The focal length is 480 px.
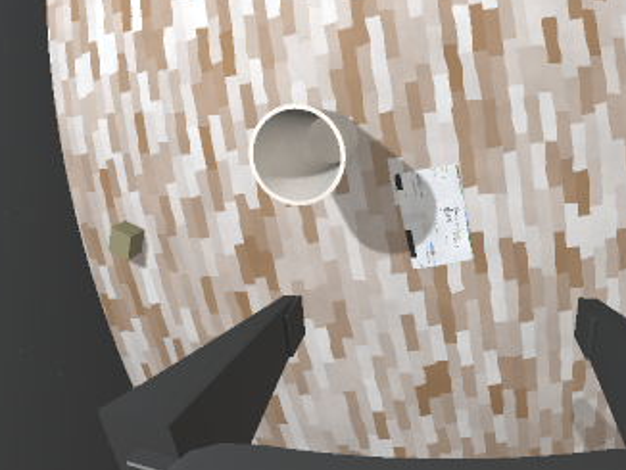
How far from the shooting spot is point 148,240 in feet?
1.591

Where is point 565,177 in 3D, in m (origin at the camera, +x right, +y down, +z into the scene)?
(0.208, -0.045, 0.359)

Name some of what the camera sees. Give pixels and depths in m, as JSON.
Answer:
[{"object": "card", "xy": [434, 215], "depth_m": 0.398}, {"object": "cube", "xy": [125, 240], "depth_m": 0.462}, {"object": "cup", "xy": [302, 152], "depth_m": 0.391}]

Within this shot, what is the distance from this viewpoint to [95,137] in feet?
1.541

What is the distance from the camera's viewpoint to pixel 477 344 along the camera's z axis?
0.425m

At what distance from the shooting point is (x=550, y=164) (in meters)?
0.360

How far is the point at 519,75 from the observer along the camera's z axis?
346 mm

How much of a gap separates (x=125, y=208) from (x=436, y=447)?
1.329 ft

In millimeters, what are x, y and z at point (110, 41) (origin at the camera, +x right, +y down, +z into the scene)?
(-214, -181, 435)

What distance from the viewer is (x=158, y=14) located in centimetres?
41.3

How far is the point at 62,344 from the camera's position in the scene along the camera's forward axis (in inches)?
23.81

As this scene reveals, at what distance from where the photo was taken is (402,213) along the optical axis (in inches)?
15.94
